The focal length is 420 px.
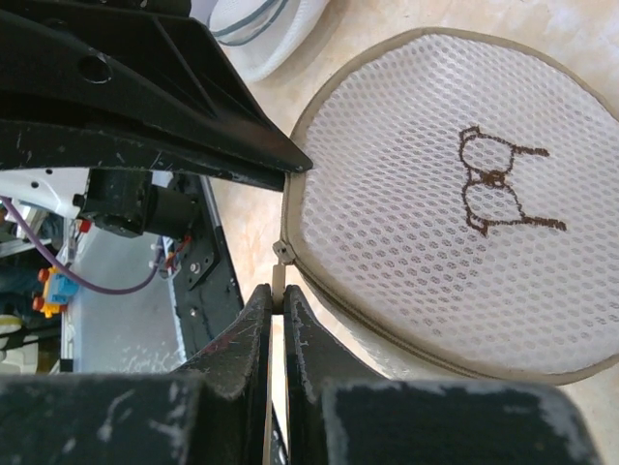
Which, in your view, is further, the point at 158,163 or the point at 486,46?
the point at 486,46

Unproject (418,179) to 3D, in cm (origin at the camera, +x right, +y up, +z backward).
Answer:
(4.3, 2.1, -16.7)

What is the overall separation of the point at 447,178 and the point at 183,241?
17.54 inches

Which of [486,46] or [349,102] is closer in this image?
[349,102]

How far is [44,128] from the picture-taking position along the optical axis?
5.03 inches

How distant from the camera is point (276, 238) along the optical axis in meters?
0.431

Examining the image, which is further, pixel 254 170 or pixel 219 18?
pixel 219 18

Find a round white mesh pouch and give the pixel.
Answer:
(482, 203)

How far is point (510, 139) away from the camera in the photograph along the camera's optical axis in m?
0.180

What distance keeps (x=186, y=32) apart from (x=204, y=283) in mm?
379

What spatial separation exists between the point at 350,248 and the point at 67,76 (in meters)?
0.105

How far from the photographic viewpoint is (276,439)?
1.195 feet

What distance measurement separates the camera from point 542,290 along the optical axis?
14.9 cm

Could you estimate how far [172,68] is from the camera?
0.505 feet

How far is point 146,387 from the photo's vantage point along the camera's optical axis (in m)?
0.032

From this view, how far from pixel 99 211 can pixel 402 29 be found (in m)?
0.353

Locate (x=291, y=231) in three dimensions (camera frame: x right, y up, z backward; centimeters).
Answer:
(-0.7, 0.1, -15.0)

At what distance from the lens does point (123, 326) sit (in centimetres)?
65.6
